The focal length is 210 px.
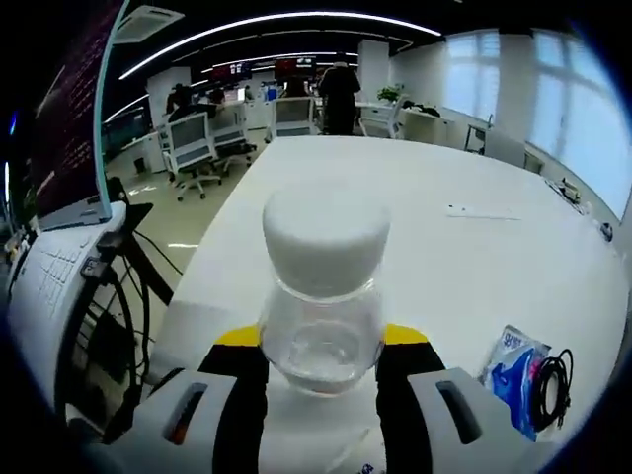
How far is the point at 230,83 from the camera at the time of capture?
239.0 centimetres

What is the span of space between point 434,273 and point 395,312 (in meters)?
0.087

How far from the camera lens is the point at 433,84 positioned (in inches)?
124.85

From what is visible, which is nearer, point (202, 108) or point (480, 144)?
point (202, 108)

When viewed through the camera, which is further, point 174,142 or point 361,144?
point 174,142

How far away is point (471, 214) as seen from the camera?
36.3cm

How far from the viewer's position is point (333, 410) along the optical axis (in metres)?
0.131

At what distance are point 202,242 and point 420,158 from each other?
67.8cm

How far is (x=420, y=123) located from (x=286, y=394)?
11.453ft

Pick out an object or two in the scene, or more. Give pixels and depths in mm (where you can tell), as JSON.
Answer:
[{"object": "white lid", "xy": [325, 240], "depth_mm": 52}, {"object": "blue packet", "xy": [513, 363]}, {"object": "standing person", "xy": [339, 95], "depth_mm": 2058}, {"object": "coiled black cable", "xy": [553, 385]}, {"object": "white table", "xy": [474, 257], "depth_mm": 267}, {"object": "clear jar", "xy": [322, 326]}]

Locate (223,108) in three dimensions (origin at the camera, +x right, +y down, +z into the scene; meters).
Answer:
(-1.231, -1.591, 2.050)

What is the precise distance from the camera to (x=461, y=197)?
417 millimetres

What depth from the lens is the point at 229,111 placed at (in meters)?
2.134

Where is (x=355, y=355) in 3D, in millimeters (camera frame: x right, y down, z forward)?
(13, 47, 71)

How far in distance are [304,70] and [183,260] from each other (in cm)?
291.9

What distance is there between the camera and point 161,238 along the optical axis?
152.5 centimetres

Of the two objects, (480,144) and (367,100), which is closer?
(480,144)

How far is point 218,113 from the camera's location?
203.7 cm
